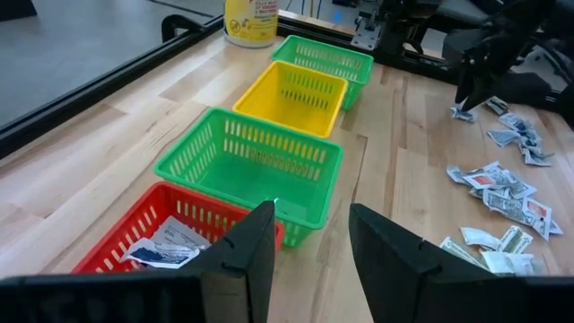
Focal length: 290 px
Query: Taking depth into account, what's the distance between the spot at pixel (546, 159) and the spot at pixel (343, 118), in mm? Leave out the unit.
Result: 325
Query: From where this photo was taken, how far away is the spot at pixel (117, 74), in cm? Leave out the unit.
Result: 41.8
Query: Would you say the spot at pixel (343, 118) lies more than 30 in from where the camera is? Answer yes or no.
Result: no
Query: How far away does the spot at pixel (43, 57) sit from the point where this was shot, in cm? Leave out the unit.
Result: 205.9
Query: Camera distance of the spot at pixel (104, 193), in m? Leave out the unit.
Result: 0.289
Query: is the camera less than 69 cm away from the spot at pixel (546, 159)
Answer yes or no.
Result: yes
